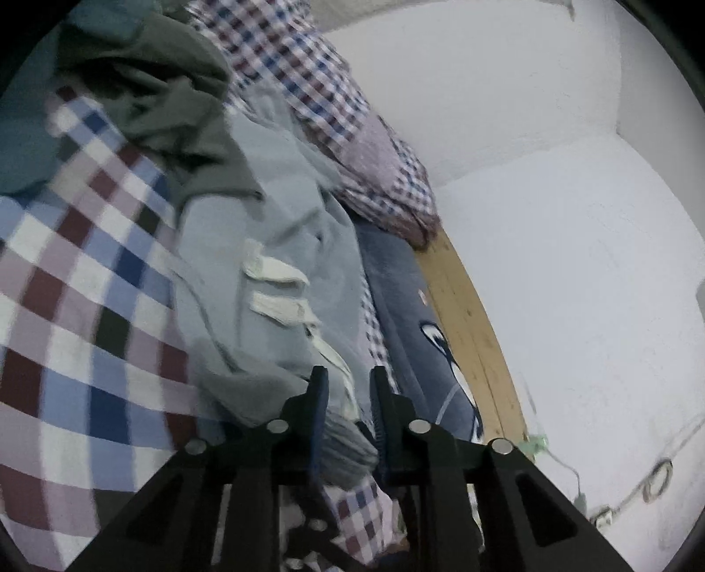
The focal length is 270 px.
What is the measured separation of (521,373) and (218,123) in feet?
3.90

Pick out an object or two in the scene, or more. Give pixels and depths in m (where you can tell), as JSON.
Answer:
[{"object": "dark olive green garment", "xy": [176, 101]}, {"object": "wooden bed rail", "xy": [471, 316], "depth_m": 1.042}, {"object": "small-checked quilt", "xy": [335, 109], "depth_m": 0.572}, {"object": "white wall", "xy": [550, 220], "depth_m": 1.086}]

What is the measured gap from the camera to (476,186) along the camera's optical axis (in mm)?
1355

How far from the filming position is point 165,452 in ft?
0.34

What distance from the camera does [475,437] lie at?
62.7 cm

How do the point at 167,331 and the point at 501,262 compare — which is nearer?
the point at 167,331

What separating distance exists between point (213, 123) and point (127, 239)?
0.15 metres

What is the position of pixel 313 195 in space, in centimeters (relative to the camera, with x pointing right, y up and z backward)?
(-5.2, 16.1, -37.4)

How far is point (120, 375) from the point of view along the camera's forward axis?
0.10 metres

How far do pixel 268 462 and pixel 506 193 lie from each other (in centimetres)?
164.7

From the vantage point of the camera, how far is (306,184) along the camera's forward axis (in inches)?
14.33

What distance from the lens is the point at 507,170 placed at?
1.30 meters

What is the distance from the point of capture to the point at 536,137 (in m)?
1.15

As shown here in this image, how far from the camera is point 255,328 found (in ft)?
0.73

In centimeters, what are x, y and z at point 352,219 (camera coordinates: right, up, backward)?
(1.8, 33.0, -101.5)

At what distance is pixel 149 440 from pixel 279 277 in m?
0.19

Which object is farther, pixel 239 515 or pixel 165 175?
pixel 165 175

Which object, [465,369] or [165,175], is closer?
[165,175]
